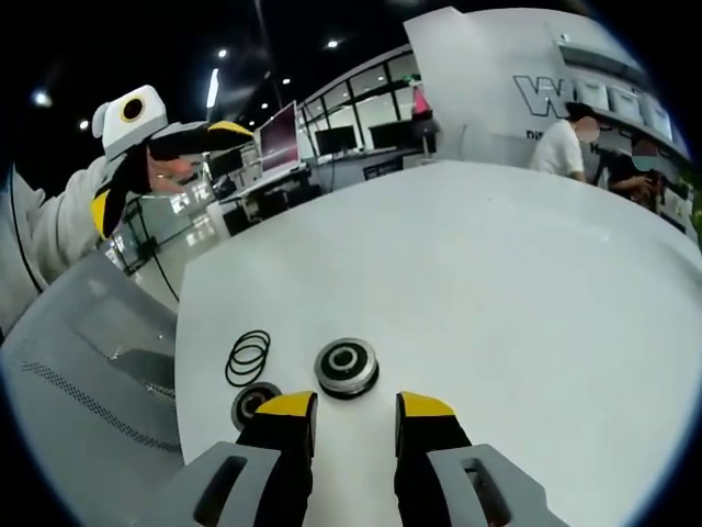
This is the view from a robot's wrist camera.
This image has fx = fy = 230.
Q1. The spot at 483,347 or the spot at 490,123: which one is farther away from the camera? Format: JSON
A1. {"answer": "spot at 490,123"}

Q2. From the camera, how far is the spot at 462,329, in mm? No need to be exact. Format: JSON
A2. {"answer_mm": 166}

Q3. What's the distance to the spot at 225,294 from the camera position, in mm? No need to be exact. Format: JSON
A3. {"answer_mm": 302}

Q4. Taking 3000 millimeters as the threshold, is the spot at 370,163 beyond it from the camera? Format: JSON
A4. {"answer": false}

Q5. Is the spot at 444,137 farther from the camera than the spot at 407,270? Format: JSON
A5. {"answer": true}

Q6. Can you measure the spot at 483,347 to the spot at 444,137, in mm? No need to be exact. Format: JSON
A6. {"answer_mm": 2479}

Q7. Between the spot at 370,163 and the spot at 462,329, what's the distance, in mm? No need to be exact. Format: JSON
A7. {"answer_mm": 2130}

